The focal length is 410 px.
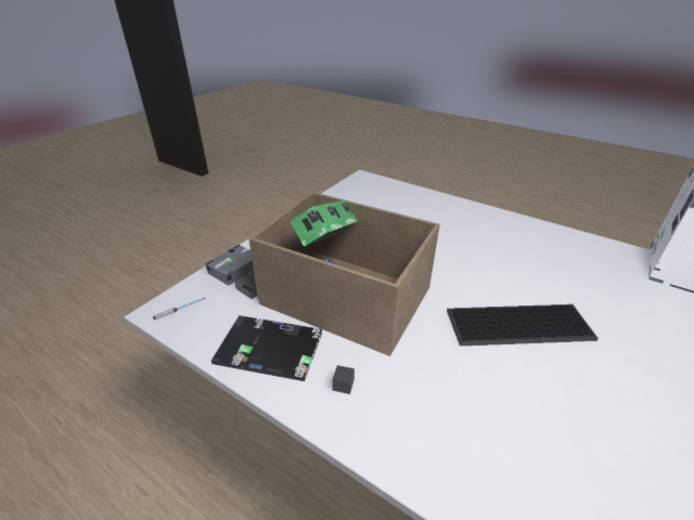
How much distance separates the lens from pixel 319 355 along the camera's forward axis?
1004mm

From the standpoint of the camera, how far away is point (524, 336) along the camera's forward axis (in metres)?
1.039

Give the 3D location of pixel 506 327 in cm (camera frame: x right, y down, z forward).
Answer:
(41.5, 17.6, 106.3)

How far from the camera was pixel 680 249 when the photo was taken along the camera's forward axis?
1172 millimetres

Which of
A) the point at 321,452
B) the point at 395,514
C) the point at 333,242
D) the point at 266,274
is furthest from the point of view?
the point at 395,514

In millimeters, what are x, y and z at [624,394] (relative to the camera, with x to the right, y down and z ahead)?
(622, 303, 920)

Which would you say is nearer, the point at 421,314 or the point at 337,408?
the point at 337,408

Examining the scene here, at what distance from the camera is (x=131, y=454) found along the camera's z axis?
5.145ft

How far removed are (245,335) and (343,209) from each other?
1.401ft

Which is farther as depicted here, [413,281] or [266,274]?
[266,274]

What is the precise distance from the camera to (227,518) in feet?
4.563

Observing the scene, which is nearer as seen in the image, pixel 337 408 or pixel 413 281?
pixel 337 408

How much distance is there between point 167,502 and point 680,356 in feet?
5.337

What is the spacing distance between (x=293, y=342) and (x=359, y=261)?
1.230ft

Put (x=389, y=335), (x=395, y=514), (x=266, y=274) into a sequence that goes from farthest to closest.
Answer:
(x=395, y=514), (x=266, y=274), (x=389, y=335)

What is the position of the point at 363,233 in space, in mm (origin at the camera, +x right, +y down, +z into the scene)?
(50, -79, 1217)

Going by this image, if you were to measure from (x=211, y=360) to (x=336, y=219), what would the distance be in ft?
1.522

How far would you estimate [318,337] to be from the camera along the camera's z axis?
3.396 feet

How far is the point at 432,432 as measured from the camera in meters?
0.842

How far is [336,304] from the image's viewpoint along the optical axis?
3.271ft

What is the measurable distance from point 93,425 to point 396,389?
1411 mm

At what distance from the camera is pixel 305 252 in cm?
129.2

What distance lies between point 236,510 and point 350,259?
3.139 ft
